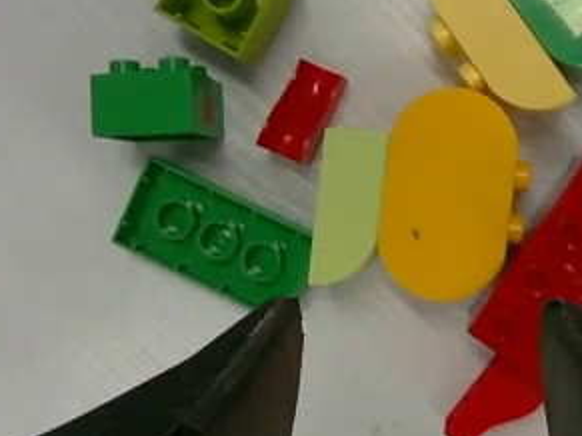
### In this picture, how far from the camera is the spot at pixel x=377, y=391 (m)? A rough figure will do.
0.26 meters

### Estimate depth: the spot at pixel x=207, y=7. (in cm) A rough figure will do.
24 centimeters

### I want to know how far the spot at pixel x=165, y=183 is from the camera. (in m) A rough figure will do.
0.27 meters

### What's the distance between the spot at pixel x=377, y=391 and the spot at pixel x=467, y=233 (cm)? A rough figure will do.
7 centimeters

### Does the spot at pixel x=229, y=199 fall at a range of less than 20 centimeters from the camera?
no

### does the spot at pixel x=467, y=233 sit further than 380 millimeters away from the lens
no

